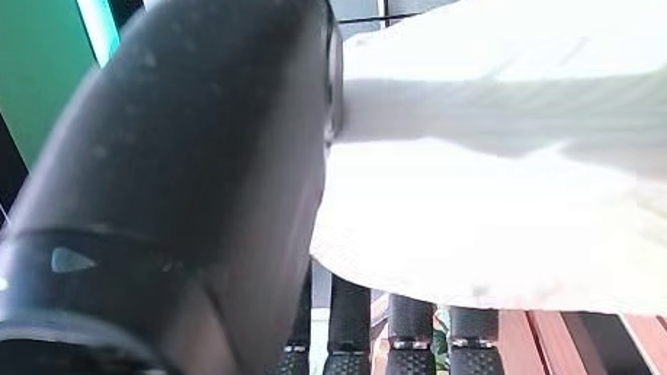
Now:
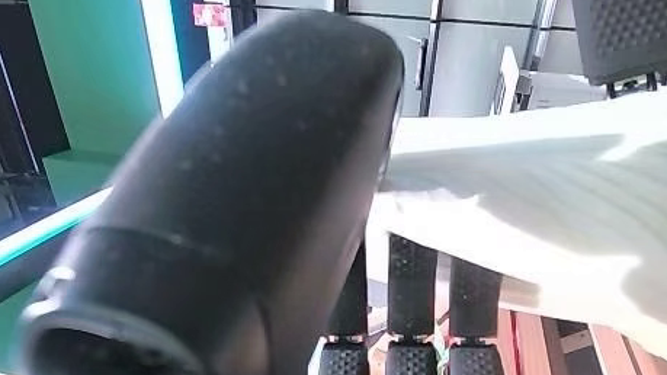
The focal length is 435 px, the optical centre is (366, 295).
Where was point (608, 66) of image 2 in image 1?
out of view
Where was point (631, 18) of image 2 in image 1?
out of view
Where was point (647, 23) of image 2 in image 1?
out of view
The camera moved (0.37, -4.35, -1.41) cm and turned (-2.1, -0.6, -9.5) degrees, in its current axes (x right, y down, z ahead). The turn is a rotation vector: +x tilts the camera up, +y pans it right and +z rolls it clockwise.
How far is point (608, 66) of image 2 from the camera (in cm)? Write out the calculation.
Match in image 1: out of view, so can't triangulate
Depth by eye: about 15.0 cm
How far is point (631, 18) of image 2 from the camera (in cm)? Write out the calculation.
Match in image 1: out of view, so can't triangulate
Depth by eye: about 14.2 cm
